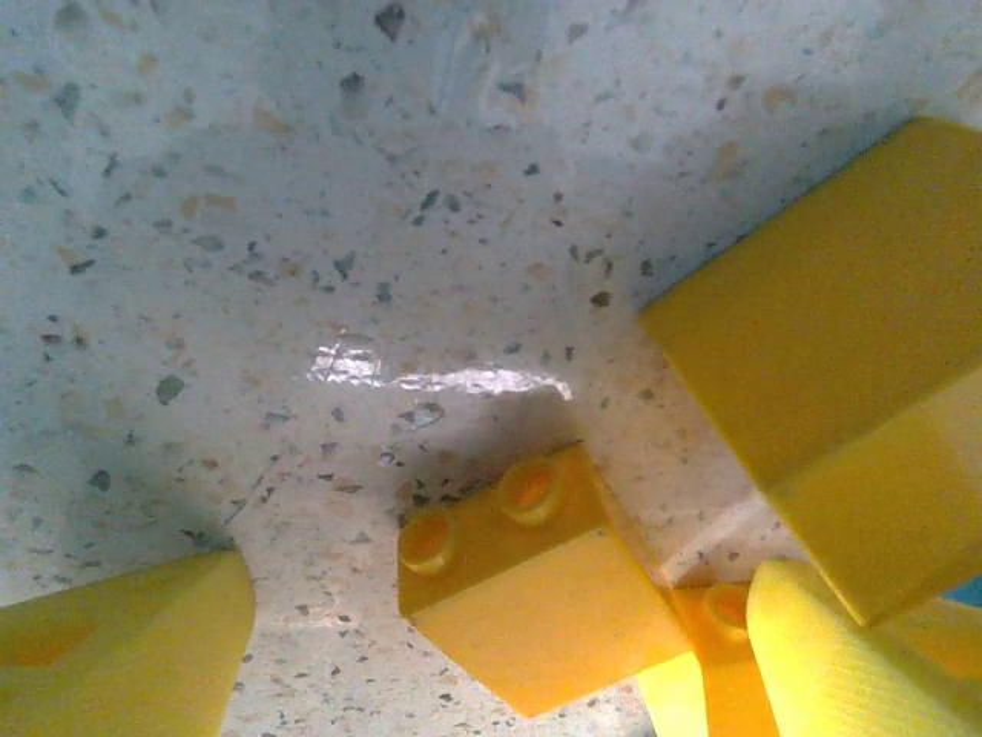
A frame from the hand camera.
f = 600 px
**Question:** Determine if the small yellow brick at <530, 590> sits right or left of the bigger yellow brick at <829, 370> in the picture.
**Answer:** left

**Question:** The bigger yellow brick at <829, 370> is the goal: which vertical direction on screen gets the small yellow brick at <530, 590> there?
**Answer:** up

